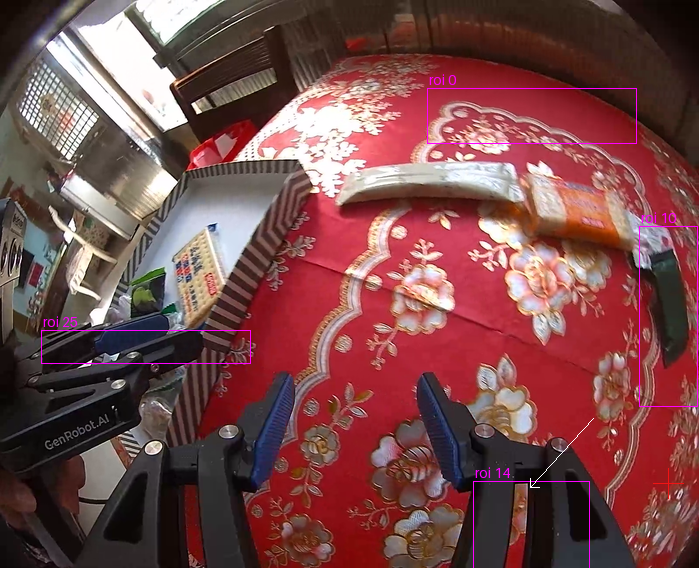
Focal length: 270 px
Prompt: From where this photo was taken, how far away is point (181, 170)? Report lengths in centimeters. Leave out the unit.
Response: 138.9

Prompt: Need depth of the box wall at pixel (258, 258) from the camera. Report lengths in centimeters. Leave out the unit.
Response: 21.2

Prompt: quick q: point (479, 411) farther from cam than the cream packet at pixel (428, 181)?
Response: nope

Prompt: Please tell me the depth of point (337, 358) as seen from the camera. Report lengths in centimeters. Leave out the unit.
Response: 18.8

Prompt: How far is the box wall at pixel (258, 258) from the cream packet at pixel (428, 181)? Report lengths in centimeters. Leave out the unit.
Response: 15.3

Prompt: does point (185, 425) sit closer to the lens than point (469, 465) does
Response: nope

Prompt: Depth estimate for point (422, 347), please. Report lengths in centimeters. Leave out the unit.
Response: 17.5

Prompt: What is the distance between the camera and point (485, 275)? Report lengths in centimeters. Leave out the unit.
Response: 17.8

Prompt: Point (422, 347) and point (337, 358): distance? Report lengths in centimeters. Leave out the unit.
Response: 6.0

